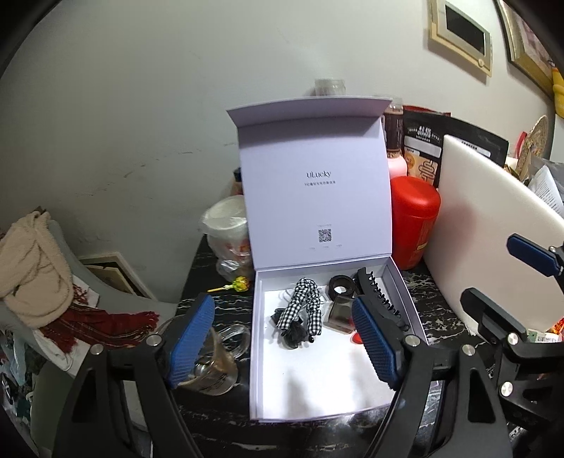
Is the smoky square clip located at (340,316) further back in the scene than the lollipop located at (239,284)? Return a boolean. False
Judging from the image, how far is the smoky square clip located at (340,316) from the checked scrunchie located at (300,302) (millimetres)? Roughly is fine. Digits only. 60
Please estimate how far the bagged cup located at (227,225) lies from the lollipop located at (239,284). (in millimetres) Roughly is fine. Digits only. 112
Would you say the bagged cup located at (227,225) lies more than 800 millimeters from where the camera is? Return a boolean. False
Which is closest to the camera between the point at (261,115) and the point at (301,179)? point at (261,115)
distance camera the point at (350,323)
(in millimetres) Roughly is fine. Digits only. 281
